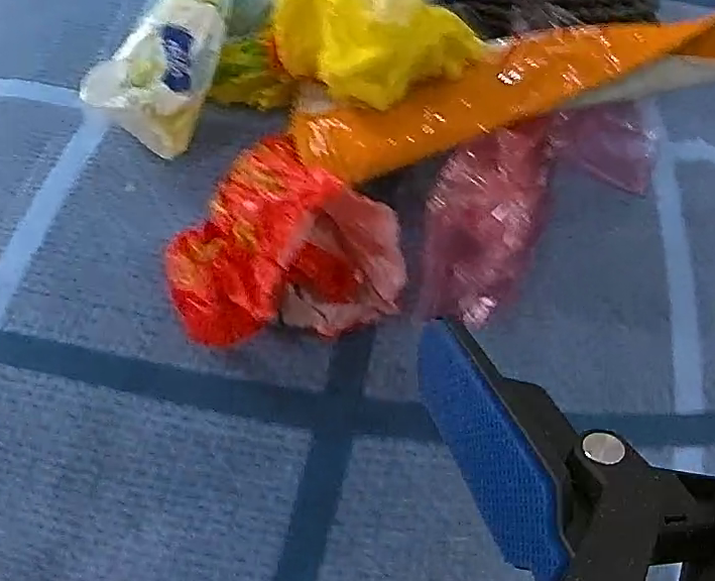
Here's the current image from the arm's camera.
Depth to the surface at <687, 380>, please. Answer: 17.4 centimetres
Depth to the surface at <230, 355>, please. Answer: 16.7 centimetres
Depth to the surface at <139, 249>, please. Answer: 18.0 centimetres
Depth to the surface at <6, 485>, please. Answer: 13.8 centimetres
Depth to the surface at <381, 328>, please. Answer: 17.8 centimetres
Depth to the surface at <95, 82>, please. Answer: 18.2 centimetres
